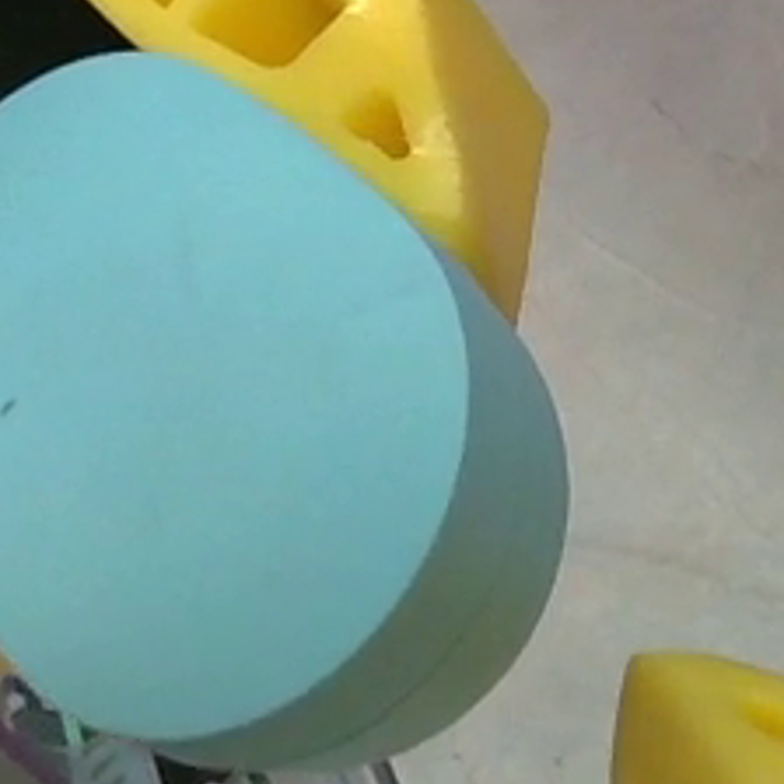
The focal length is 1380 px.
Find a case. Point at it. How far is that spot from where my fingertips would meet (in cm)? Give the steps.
Where the fingertips would meet: at (257, 730), depth: about 9.3 cm
Case: at (183, 400), depth: about 8.8 cm
Forward = object depth - fingertip depth = 8.8 - 9.3 = -0.5 cm
Right of the fingertips: about -0.5 cm
Down from the fingertips: about -2.3 cm
Total distance = sqrt(forward^2 + right^2 + down^2) = sqrt((-0.5)^2 + (-0.5)^2 + (-2.3)^2) = 2.4 cm
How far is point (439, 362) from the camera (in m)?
0.082
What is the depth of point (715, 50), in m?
0.504
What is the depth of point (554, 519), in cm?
9.3
